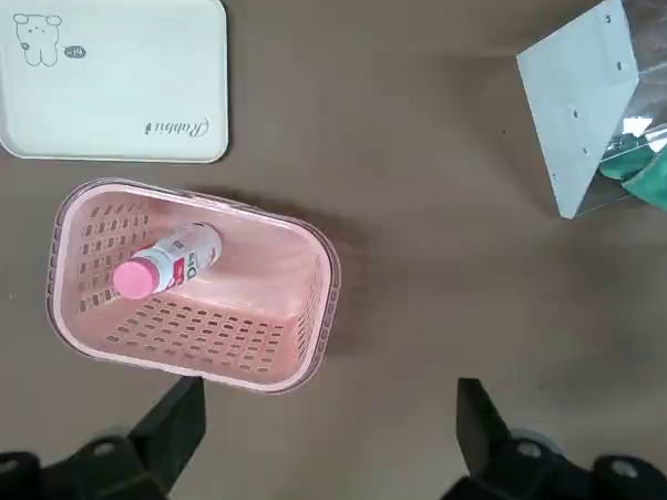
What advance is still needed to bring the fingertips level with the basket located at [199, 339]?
I'd say 36.8 centimetres.
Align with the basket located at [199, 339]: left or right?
Left for the basket located at [199, 339].
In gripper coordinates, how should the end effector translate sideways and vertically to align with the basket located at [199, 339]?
Move 19.5 centimetres left and 11.7 centimetres down.
